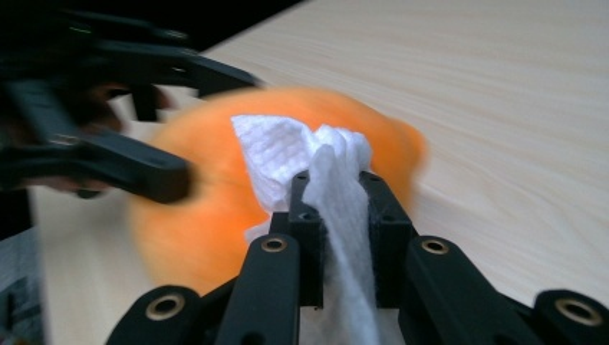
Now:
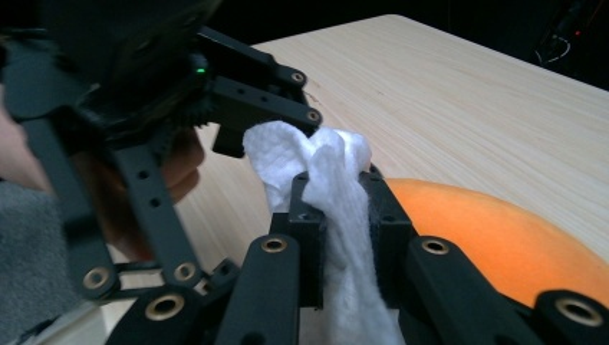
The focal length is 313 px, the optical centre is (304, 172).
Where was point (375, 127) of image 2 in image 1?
[321, 88]
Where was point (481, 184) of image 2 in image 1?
[434, 109]
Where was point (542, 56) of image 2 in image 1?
out of view
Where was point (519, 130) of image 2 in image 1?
[473, 47]
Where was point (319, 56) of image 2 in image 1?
[267, 43]
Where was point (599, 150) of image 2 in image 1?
[564, 41]
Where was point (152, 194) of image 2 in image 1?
moved
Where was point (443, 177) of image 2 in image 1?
[392, 114]
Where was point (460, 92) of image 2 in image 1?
[409, 32]
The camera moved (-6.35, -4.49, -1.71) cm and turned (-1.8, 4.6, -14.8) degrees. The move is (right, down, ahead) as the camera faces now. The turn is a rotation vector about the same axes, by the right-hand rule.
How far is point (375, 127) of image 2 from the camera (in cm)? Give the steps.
Match in image 1: (321, 88)
Lens distortion: small
Corrected for the turn = (321, 88) rotated by (1.8, -4.6, 14.8) degrees = (318, 82)
Disparity in x = 318 - 375 = -57 px
Pixels from centre = 318 - 304 = 14 px
Depth = (focal length * move right - pixels from centre * move ahead) / disparity = (313 * (-6.35) - 14 * (-1.71)) / (-57) = (-1987.55 - (-23.94)) / (-57) = -1963.61 / (-57) = 34.4 cm
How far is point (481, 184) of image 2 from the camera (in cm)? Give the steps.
Match in image 1: (434, 109)
Lens distortion: small
Corrected for the turn = (434, 109) rotated by (1.8, -4.6, 14.8) degrees = (419, 132)
Disparity in x = 419 - 481 = -62 px
Pixels from centre = 419 - 304 = 115 px
Depth = (focal length * move right - pixels from centre * move ahead) / disparity = (313 * (-6.35) - 115 * (-1.71)) / (-62) = (-1987.55 - (-196.65)) / (-62) = -1790.9 / (-62) = 28.9 cm
